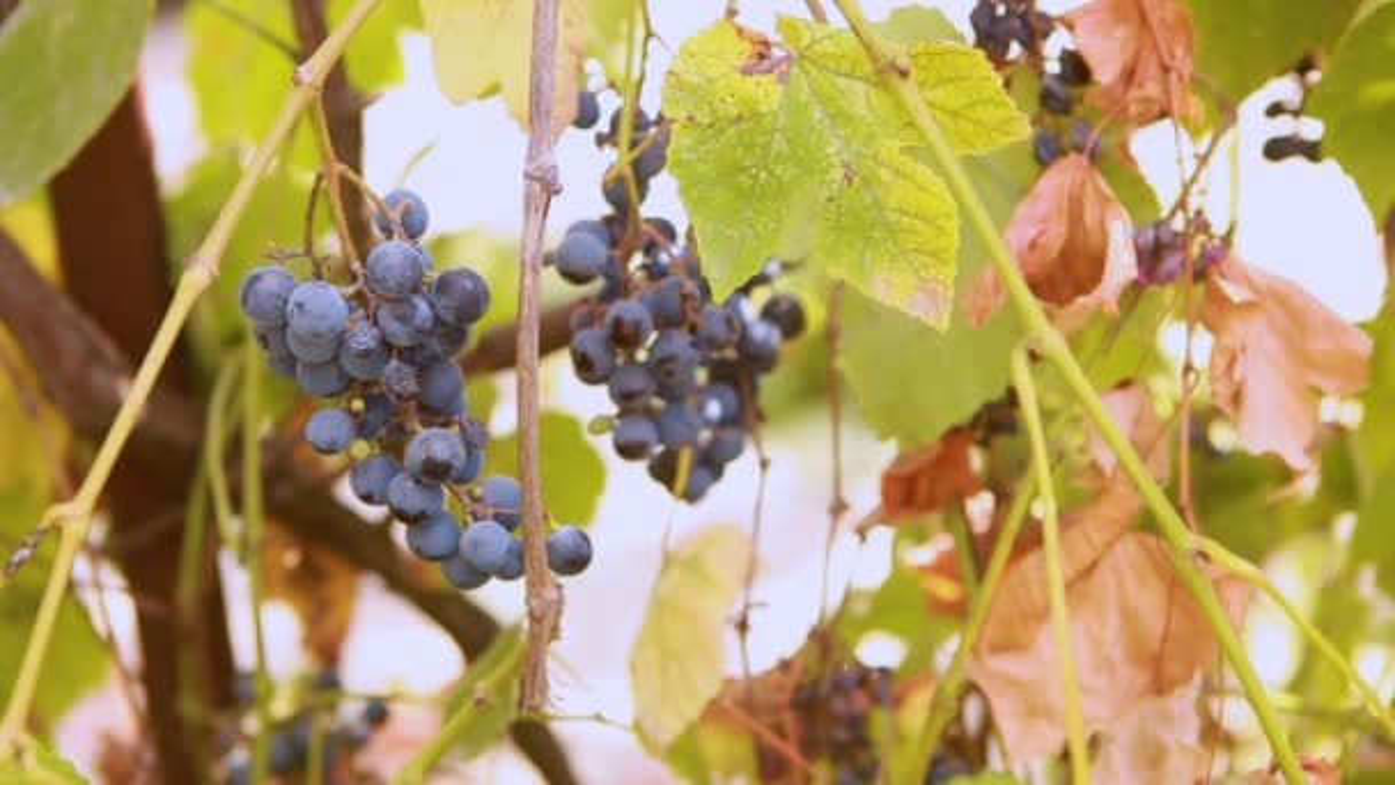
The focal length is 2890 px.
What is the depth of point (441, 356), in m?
0.808
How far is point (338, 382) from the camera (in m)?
0.804
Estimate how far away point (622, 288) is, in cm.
91.5
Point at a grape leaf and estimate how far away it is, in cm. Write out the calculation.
Location: (824, 157)
Edges: (664, 106), (948, 198)
Size in pixels = sqrt((948 - 664)^2 + (198 - 106)^2) = 299 px
Physical size: about 8.4 cm
Distance from the camera = focal length * physical size / size in pixels = 2890 * 8.4 / 299 = 81.2 cm
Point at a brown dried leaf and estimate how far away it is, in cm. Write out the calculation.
Location: (1104, 630)
Edges: (994, 712), (1217, 570)
Size in pixels = sqrt((1217 - 994)^2 + (712 - 570)^2) = 264 px
Physical size: about 8.3 cm
Distance from the camera = focal length * physical size / size in pixels = 2890 * 8.3 / 264 = 90.9 cm
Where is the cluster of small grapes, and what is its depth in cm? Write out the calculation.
Location: (402, 398)
Edges: (283, 269), (503, 577)
Size in pixels = sqrt((503 - 283)^2 + (577 - 269)^2) = 379 px
Physical size: about 10.5 cm
Distance from the camera = focal length * physical size / size in pixels = 2890 * 10.5 / 379 = 80.1 cm
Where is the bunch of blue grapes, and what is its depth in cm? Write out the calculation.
Location: (671, 338)
Edges: (602, 136), (721, 476)
Size in pixels = sqrt((721 - 602)^2 + (476 - 136)^2) = 360 px
Physical size: about 11.6 cm
Distance from the camera = focal length * physical size / size in pixels = 2890 * 11.6 / 360 = 93.1 cm
